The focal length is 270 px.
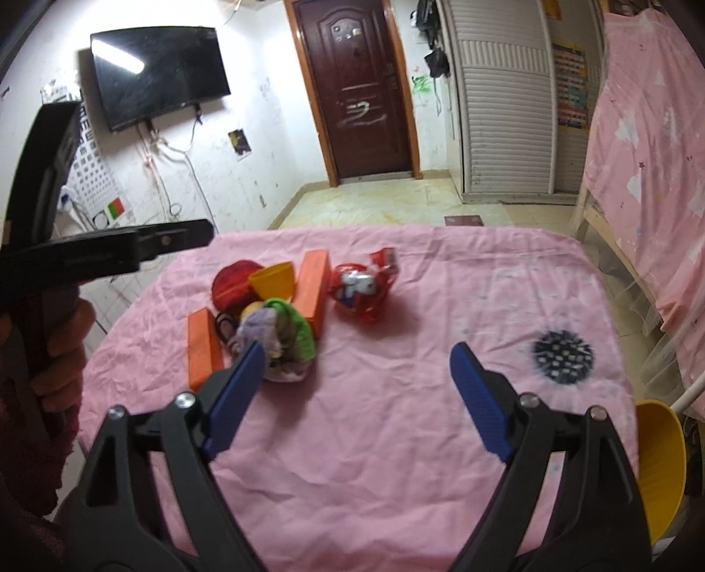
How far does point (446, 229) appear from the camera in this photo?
0.916ft

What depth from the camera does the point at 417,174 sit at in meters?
2.385

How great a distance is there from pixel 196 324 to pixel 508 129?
6.642 feet

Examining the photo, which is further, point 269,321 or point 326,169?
point 326,169

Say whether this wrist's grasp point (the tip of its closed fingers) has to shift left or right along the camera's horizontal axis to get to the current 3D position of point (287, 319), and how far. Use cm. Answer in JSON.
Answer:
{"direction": "left", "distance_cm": 4.8}

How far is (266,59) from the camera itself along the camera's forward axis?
176.7cm

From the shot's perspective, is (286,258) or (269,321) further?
(286,258)

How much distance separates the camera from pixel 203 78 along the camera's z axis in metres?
1.052

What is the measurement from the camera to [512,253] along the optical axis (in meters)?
0.237

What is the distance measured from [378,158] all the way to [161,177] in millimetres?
1964

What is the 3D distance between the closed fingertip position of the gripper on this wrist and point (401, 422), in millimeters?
61

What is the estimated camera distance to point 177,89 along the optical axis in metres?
0.903

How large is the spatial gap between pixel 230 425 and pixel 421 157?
2.615 metres

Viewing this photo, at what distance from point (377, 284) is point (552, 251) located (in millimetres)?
185

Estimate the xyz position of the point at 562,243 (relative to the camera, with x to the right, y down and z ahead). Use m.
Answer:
(0.220, -0.036, 0.229)

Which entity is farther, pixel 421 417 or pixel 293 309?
pixel 293 309

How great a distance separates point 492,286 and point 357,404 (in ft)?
0.490

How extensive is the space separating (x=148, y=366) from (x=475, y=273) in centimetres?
34.2

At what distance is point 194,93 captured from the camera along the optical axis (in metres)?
1.024

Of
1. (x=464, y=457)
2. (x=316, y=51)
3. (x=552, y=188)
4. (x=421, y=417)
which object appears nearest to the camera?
(x=464, y=457)

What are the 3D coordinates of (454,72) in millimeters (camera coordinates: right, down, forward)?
(620, -1311, 1288)

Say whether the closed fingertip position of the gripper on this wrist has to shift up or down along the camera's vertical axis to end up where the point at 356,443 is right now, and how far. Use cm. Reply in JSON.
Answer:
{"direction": "down", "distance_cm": 6.4}

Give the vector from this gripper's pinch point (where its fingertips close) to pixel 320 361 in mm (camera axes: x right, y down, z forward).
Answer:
(-29, 27, 67)

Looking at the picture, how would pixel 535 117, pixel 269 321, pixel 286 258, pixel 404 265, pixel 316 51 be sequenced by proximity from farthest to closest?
pixel 316 51
pixel 535 117
pixel 286 258
pixel 404 265
pixel 269 321

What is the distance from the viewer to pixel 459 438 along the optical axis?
13.1cm

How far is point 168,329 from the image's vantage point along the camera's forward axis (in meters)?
0.251

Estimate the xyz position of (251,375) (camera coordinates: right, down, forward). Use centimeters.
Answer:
(-4.1, 3.8, 9.4)
